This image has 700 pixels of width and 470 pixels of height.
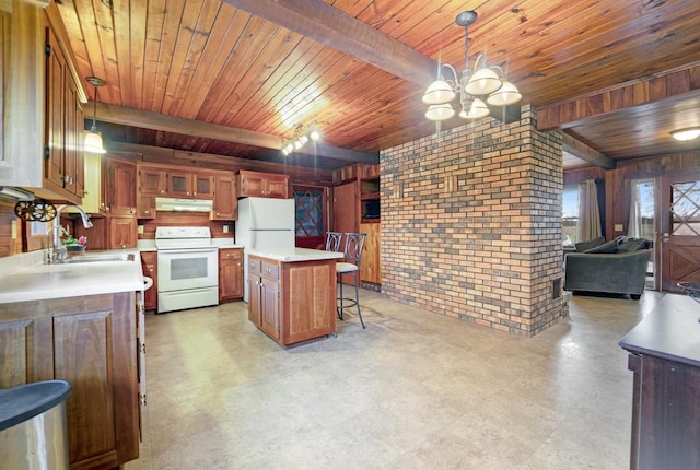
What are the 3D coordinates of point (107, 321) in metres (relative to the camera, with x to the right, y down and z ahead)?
(-1.09, 0.39, 1.37)

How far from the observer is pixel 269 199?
4801mm

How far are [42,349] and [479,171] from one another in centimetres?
385

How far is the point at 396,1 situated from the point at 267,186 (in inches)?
146

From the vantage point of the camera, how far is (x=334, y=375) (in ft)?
7.75

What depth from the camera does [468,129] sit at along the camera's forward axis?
3.72 meters

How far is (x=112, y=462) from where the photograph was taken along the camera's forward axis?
1.39 meters

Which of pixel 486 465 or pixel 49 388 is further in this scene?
pixel 486 465

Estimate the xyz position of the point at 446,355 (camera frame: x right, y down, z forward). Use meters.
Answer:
(0.86, 1.08, 2.71)

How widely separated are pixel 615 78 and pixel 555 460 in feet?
9.76

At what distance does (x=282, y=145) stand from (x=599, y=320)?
465cm

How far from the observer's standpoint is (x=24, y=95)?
1193 mm

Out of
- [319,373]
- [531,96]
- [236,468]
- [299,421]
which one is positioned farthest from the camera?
[531,96]

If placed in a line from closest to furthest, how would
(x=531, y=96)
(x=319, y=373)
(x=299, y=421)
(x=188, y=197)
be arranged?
(x=299, y=421) → (x=319, y=373) → (x=531, y=96) → (x=188, y=197)

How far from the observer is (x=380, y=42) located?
2.04 metres

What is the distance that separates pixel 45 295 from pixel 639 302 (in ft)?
21.6

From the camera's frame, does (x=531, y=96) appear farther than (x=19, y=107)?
Yes

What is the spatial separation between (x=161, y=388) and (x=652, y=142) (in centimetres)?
699

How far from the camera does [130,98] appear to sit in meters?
3.08

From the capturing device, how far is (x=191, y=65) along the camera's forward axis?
2449 millimetres

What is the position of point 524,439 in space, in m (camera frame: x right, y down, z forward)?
(0.94, 1.10, 1.63)

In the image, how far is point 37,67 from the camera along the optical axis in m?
1.23

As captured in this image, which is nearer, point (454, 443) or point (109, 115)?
point (454, 443)
